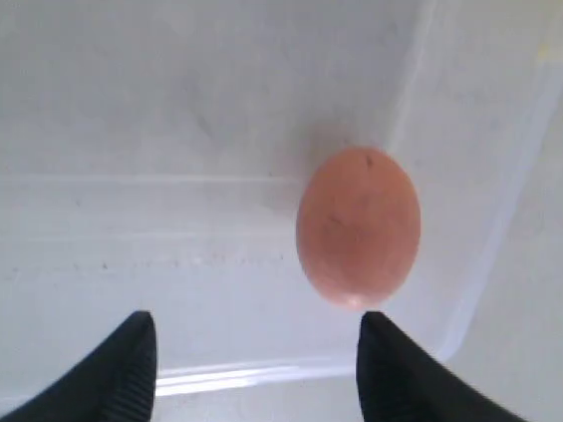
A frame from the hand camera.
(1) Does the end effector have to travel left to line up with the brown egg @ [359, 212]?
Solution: No.
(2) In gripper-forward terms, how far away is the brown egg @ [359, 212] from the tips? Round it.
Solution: Around 4 centimetres.
